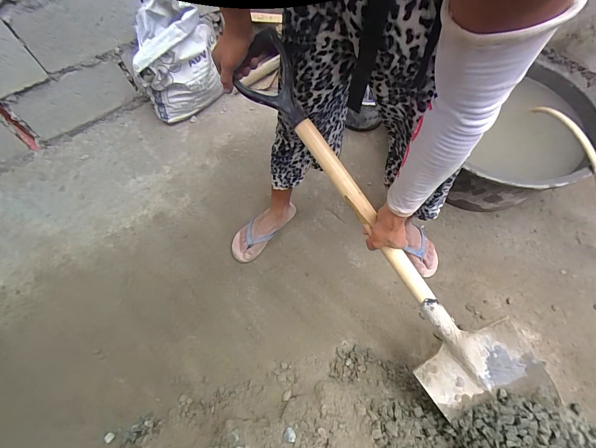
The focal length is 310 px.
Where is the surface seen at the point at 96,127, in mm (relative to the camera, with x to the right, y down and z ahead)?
(-896, -428, 1375)

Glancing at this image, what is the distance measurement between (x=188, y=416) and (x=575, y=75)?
5.594 feet

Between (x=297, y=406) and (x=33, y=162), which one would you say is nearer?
(x=297, y=406)

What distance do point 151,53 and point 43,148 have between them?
652mm

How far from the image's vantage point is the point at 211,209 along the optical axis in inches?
45.18

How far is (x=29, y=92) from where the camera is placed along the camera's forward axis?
1157 millimetres

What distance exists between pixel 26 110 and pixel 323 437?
151.0 cm

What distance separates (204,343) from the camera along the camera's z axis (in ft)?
3.008

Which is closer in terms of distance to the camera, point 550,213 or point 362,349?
point 362,349

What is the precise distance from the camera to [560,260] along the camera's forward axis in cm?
101.9

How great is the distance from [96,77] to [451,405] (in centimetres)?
160.5

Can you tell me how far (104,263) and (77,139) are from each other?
65.6 centimetres

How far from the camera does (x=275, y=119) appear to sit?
1.325 m

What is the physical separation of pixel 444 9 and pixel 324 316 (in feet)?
2.735

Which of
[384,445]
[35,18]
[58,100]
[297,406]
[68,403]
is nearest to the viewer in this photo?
[384,445]

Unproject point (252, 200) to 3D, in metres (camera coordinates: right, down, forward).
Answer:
(-0.170, -0.088, 1.167)

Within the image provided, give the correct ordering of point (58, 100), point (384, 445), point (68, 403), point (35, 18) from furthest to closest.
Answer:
point (58, 100), point (35, 18), point (68, 403), point (384, 445)

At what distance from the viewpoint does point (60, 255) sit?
1.093 meters

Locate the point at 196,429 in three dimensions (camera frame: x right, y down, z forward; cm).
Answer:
(-25.6, 51.8, 78.3)

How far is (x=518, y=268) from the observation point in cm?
101.6

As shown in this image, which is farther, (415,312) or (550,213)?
(550,213)

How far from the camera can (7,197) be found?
4.014 ft

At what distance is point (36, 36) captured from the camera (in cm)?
104.2
